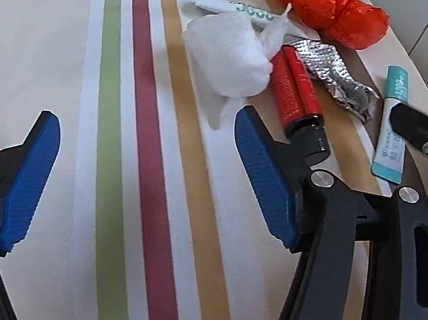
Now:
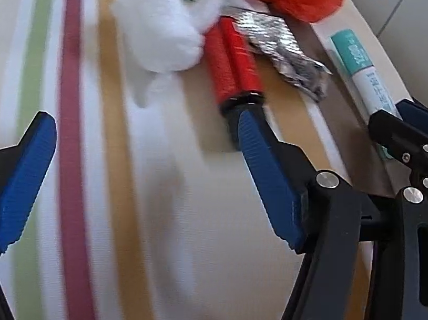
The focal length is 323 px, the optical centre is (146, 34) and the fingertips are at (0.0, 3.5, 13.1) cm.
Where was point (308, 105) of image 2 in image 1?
[357, 126]
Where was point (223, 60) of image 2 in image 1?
[287, 86]
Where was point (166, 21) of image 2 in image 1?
[243, 51]
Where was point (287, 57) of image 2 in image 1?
[340, 82]
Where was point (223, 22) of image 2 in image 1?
[286, 51]
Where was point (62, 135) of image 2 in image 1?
[140, 155]
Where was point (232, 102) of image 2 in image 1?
[296, 124]
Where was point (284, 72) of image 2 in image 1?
[337, 96]
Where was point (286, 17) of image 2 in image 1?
[336, 44]
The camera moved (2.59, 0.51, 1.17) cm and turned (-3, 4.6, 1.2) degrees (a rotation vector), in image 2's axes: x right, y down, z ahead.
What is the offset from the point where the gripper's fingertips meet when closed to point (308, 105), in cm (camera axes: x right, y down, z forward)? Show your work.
In image 1: (357, 126)
Lens distortion: too large to triangulate
Depth: about 16.2 cm
Right of the camera: about 9.1 cm
Down from the camera: about 4.0 cm
From the fingertips = (right, down, depth) - fingertips = (9.1, 4.0, 16.2) - (0.0, 3.5, 13.1) = (9.1, 0.5, 3.1) cm
If I closed now, would that point be between the fingertips? no
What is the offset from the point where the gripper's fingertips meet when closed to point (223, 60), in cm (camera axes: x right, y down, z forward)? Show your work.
In image 1: (287, 86)
Lens distortion: too large to triangulate
Depth: about 15.6 cm
Right of the camera = (x - centre x) * depth / focal length = (223 - 146) * 15.6 / 323 = 3.7 cm
Down from the camera = (y - centre y) * depth / focal length = (60 - 34) * 15.6 / 323 = 1.3 cm
From the fingertips = (right, down, depth) - fingertips = (3.7, 1.3, 15.6) - (0.0, 3.5, 13.1) = (3.7, -2.2, 2.5) cm
If I closed now, would that point be between the fingertips? no
